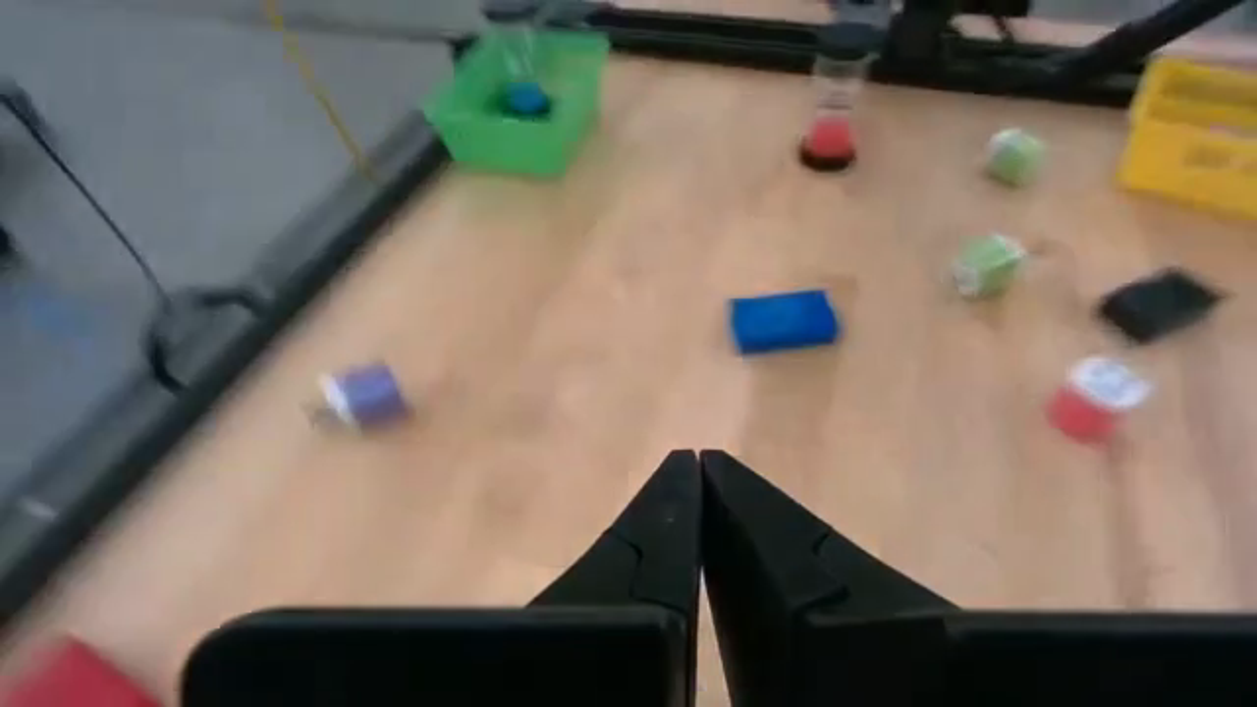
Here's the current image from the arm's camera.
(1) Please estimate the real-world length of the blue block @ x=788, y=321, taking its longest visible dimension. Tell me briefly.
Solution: Physically, the blue block @ x=788, y=321 is about 63 mm in length.
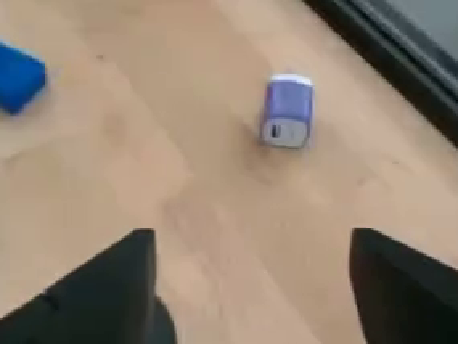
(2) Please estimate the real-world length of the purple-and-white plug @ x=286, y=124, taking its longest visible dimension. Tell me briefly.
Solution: Physically, the purple-and-white plug @ x=286, y=124 is about 43 mm in length.
